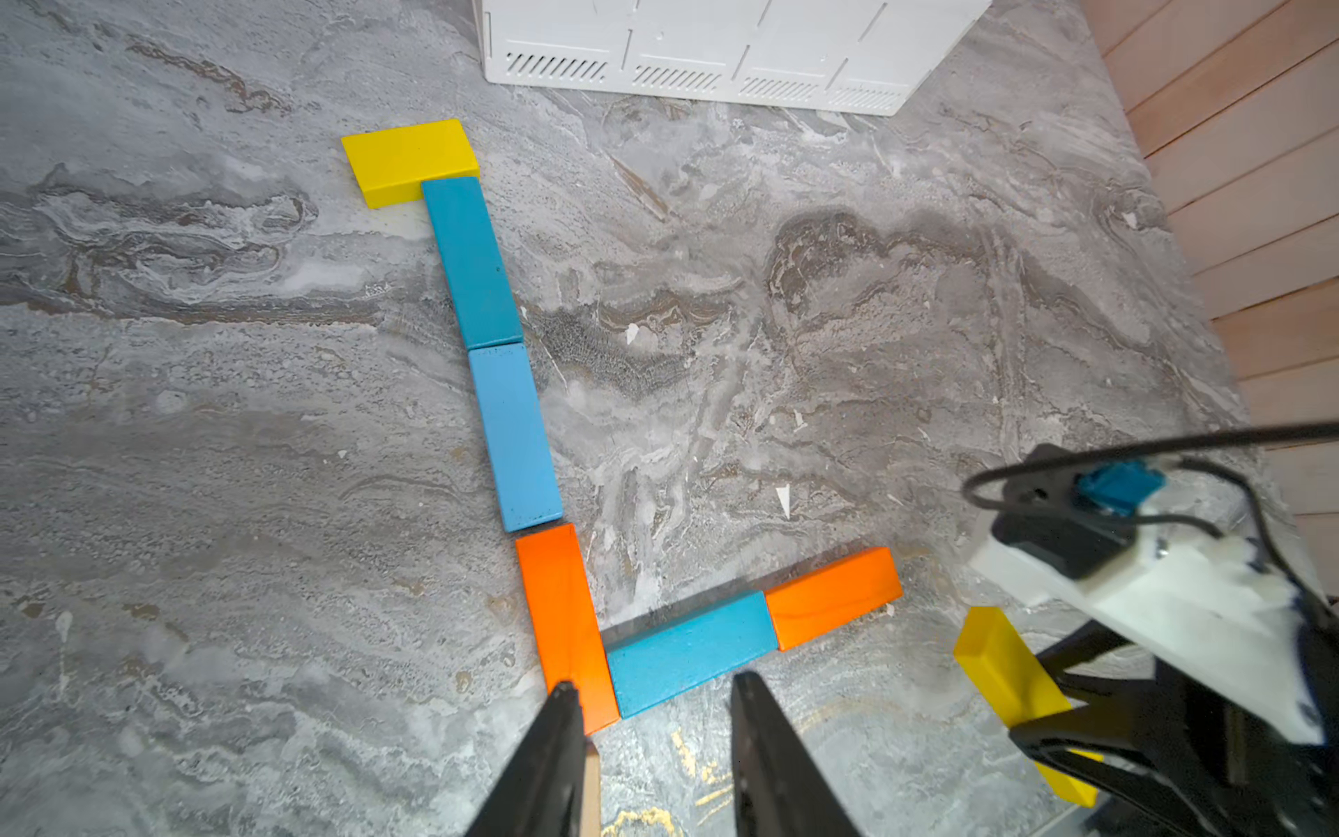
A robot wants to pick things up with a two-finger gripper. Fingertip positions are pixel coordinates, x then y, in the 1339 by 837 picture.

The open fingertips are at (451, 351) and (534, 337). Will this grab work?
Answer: Yes

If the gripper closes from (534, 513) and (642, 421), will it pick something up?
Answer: No

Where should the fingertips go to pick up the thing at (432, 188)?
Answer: [[437, 338], [536, 309]]

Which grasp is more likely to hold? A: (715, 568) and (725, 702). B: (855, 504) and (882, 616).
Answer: A

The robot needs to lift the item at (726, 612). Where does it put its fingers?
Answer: [[724, 573], [750, 677]]

